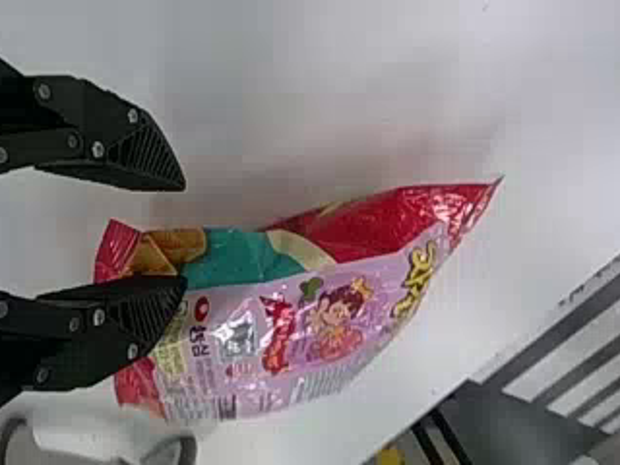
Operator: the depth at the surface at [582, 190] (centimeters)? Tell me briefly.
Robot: From the lens, the surface at [582, 190] is about 36.9cm away.
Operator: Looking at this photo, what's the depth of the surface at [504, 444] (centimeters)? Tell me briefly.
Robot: The surface at [504, 444] has a depth from the camera of 360.4cm.
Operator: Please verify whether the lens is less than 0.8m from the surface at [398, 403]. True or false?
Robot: True.
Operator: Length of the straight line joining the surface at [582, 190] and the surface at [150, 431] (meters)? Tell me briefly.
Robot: The 3D distance between the surface at [582, 190] and the surface at [150, 431] comes to 0.439m.
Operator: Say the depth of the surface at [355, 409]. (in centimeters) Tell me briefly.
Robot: The distance between the lens and the surface at [355, 409] is 48.0cm.
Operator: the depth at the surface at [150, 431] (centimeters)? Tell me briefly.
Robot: From the lens, the surface at [150, 431] is about 37.1cm away.
